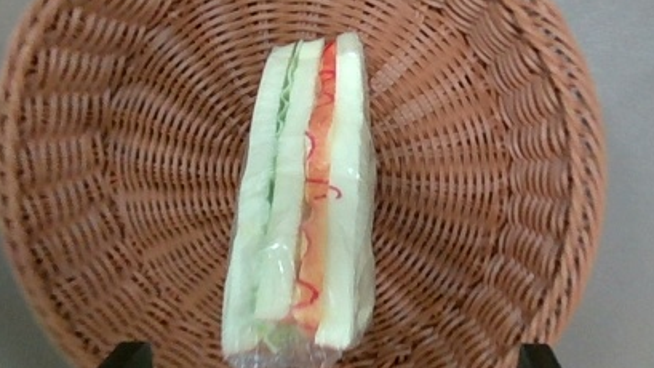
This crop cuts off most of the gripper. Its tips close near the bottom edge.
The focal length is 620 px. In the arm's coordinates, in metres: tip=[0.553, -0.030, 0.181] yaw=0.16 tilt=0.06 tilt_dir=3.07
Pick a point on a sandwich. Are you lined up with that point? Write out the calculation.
Sandwich: at (303, 212)
Going straight down, the gripper lands at: (367, 254)
Gap right in the image ≈ -0.025 m
Gap up in the image ≈ 0.017 m
Image right, in the arm's axes = (cos(yaw), sin(yaw)) = (cos(0.16), sin(0.16)) = (0.987, 0.159)
Image up, in the arm's axes = (-sin(yaw), cos(yaw)) = (-0.159, 0.987)
Move = gap right * image right + gap up * image up = -0.025 * (0.987, 0.159) + 0.017 * (-0.159, 0.987) = (-0.027, 0.013) m
Target = tip + move = (0.553, -0.030) + (-0.027, 0.013) = (0.526, -0.017) m
Distance to move = sqrt((-0.027)^2 + 0.013^2) = 0.030 m
Lined up (within 0.02 m)? 0.030 >= 0.02, so no
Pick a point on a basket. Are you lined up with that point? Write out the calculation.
Basket: at (95, 68)
Going straight down, the gripper lands at: (367, 254)
Gap right in the image ≈ -0.144 m
Gap up in the image ≈ 0.073 m
Image right, in the arm's axes = (cos(yaw), sin(yaw)) = (cos(0.16), sin(0.16)) = (0.987, 0.159)
Image up, in the arm's axes = (-sin(yaw), cos(yaw)) = (-0.159, 0.987)
Move = gap right * image right + gap up * image up = -0.144 * (0.987, 0.159) + 0.073 * (-0.159, 0.987) = (-0.154, 0.049) m
Target = tip + move = (0.553, -0.030) + (-0.154, 0.049) = (0.399, 0.019) m
Distance to move = sqrt((-0.154)^2 + 0.049^2) = 0.162 m
Lined up (within 0.02 m)? 0.162 >= 0.02, so no
